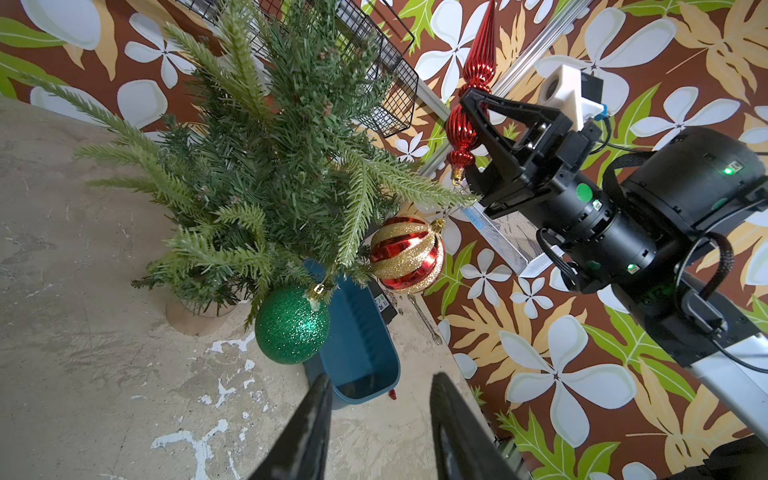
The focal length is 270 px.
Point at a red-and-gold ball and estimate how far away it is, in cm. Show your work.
Location: (406, 244)
Opposite edges: (370, 253), (444, 256)
Size in the image = √((444 − 370)² + (256 − 253)²) = 74 px
Real size ≈ 6.9 cm
Depth = focal length × real size ÷ size in the image = 270 × 6.9 ÷ 74 = 25.2 cm
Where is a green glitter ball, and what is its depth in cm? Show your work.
Location: (289, 329)
Opposite edges: (262, 304), (319, 348)
Size in the image = √((319 − 262)² + (348 − 304)²) = 72 px
Real size ≈ 5.3 cm
Depth = focal length × real size ÷ size in the image = 270 × 5.3 ÷ 72 = 19.9 cm
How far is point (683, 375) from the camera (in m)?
0.503
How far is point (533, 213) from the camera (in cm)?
23.7
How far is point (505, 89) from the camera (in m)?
0.797
